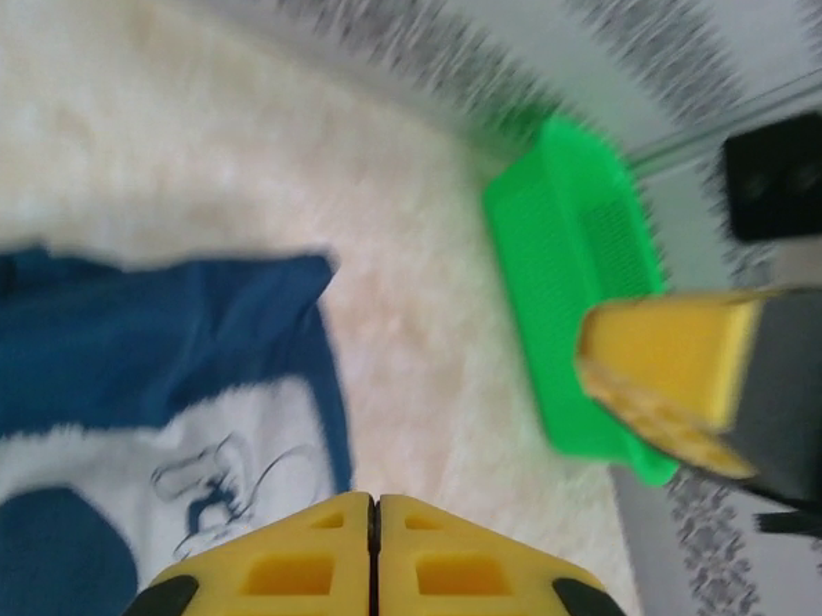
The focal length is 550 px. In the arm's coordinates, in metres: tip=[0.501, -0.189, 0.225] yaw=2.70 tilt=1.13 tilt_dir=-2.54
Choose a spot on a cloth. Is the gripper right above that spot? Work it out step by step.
Cloth: at (136, 419)
Where the gripper would land: (41, 546)
Offset right in the image ≈ 0.023 m
Offset up in the image ≈ 0.052 m
Image right, in the arm's axes = (cos(yaw), sin(yaw)) = (cos(2.70), sin(2.70)) = (-0.904, 0.427)
Image up, in the arm's axes = (-sin(yaw), cos(yaw)) = (-0.427, -0.904)
Move = offset right × image right + offset up × image up = 0.023 × (-0.904, 0.427) + 0.052 × (-0.427, -0.904) = (-0.043, -0.037) m
New position = tip + move = (0.501, -0.189) + (-0.043, -0.037) = (0.458, -0.226) m
Length of the move = √((-0.043)² + (-0.037)²) = 0.057 m
Lined up (within 0.02 m)? 0.057 ≥ 0.02, so no
